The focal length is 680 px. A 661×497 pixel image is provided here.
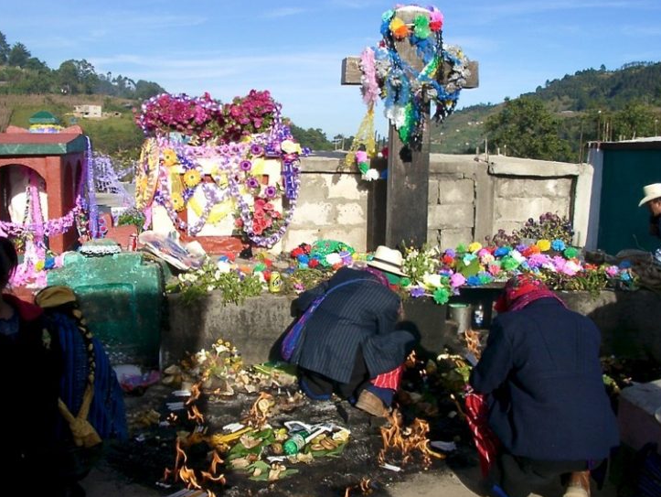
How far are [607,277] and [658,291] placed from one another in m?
0.47

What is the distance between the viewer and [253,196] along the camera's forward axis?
8.53 m

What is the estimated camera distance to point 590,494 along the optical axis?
13.0ft

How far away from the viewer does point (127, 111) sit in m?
70.4

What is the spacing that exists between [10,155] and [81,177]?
169cm

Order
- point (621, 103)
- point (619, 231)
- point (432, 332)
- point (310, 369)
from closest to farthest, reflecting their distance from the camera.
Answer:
point (310, 369)
point (432, 332)
point (619, 231)
point (621, 103)

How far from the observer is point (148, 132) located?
8.67 m

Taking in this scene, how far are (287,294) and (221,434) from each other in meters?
1.75

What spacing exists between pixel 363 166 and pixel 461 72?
1.54 metres

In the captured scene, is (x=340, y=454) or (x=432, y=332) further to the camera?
(x=432, y=332)

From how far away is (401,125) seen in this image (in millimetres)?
7551

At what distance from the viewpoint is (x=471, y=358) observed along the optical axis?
16.8 feet

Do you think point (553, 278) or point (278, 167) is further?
point (278, 167)

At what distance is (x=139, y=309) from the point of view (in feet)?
19.1

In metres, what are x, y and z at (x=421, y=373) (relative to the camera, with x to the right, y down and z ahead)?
(0.80, 1.10, 5.99)

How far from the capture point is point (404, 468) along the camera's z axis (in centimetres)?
443

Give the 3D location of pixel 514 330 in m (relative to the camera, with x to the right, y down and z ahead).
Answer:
(0.99, 0.44, 3.65)

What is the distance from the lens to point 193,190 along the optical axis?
8539 mm

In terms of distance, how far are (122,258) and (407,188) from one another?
339cm

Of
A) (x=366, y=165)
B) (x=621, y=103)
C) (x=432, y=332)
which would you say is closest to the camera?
(x=432, y=332)

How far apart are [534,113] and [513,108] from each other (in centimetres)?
97

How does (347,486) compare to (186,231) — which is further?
(186,231)

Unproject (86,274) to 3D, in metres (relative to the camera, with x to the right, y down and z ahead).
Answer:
(-2.09, 0.22, 5.77)
